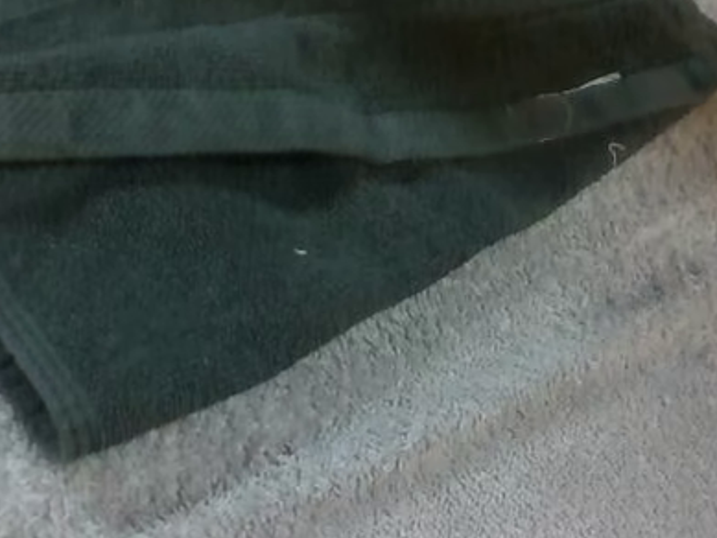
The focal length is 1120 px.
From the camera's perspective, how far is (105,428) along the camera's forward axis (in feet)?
0.91

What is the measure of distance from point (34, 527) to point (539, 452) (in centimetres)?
14.7

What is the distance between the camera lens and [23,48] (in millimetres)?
299

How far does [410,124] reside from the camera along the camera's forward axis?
0.35m

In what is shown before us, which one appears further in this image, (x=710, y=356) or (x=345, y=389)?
(x=710, y=356)

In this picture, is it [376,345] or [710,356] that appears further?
[710,356]

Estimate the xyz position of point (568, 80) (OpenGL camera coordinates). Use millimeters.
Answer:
(71, 64, -383)

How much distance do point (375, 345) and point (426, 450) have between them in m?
0.03

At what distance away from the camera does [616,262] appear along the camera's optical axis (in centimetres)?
37.0

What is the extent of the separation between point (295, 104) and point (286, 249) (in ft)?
0.15

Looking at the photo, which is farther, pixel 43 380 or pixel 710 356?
pixel 710 356

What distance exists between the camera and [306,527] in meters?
0.29

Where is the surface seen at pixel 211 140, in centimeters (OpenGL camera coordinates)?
(-4.1, 3.6, -31.5)

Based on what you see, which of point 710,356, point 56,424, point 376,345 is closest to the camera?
point 56,424

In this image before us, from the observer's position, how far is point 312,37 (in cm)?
34.1

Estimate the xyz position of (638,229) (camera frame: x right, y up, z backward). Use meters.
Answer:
(0.095, 0.013, -0.379)

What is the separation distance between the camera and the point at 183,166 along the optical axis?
309 mm

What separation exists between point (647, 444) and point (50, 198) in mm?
195

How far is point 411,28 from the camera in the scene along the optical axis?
35.9 centimetres

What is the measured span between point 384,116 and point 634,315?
0.11 m

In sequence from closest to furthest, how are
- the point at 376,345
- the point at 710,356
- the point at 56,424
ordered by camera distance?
the point at 56,424 → the point at 376,345 → the point at 710,356

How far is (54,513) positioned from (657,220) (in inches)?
8.77

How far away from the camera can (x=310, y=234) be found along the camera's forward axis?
320mm
